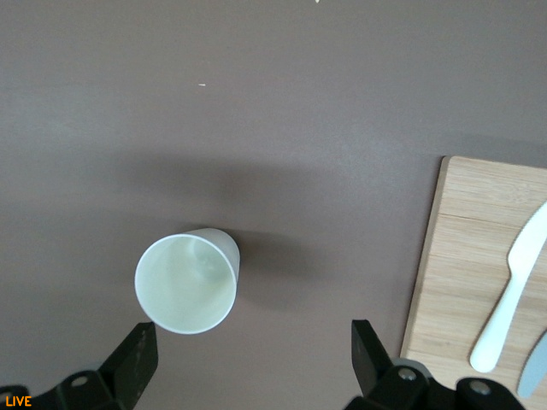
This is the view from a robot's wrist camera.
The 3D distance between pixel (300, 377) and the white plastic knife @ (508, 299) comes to 20.6 centimetres.
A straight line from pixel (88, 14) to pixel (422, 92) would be 31.2 centimetres long.
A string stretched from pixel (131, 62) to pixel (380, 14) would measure 22.9 centimetres.
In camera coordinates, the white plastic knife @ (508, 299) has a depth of 29.0 centimetres.
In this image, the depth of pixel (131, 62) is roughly 30.4 centimetres.
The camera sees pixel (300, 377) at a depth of 32.9 centimetres.
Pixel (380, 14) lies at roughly 28.7 centimetres from the camera.
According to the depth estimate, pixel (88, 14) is 30.1 centimetres from the camera.
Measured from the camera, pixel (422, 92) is 29.2 centimetres away.
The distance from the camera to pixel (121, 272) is 32.7 centimetres.
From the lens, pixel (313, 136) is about 30.2 centimetres away.
